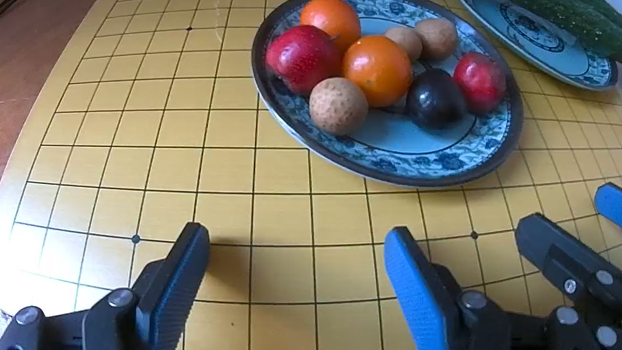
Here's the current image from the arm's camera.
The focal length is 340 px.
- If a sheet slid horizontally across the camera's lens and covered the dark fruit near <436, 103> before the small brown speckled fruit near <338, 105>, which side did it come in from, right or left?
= right
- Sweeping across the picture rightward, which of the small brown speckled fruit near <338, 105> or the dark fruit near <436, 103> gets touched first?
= the small brown speckled fruit
